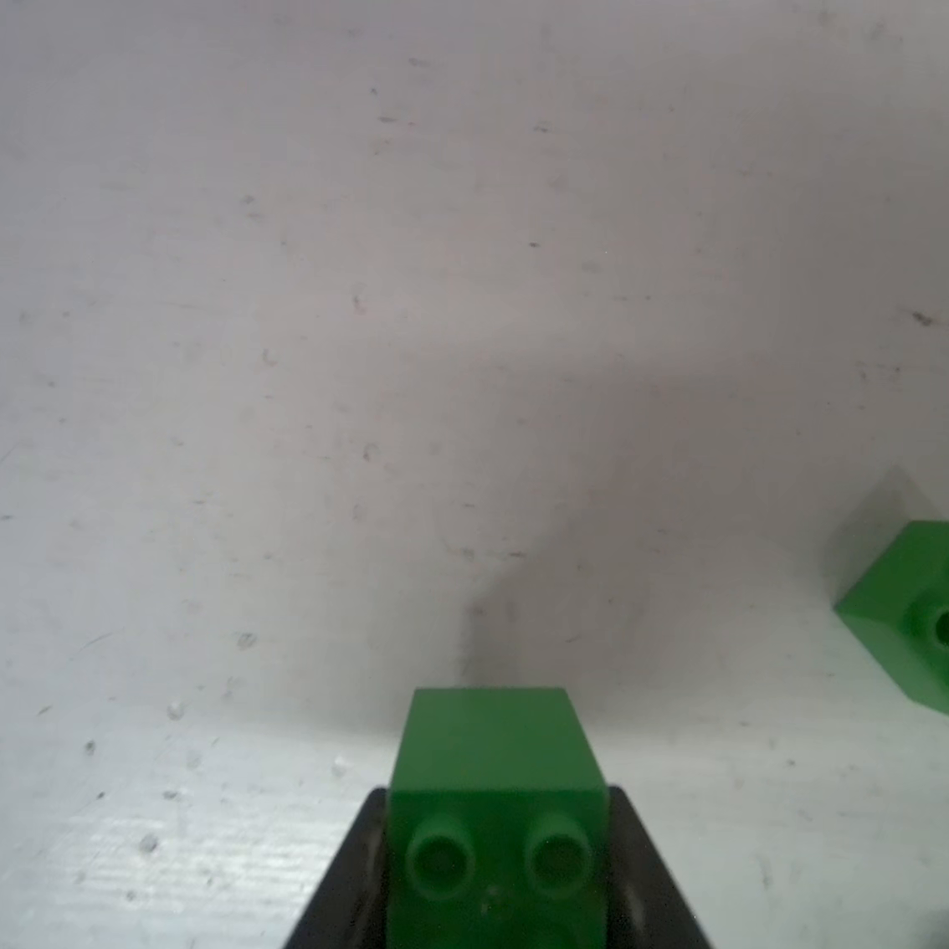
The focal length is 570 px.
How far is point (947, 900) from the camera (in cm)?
14.8
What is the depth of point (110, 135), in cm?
13.0
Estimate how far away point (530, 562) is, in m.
0.139
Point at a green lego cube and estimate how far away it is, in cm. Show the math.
Pixel: (498, 789)
Opposite edges: (388, 846), (605, 846)
Apparent span = 605 - 388 = 217 px
Real span: about 3.2 cm
Distance = focal length * real span / apparent span = 570 * 3.2 / 217 = 8.4 cm
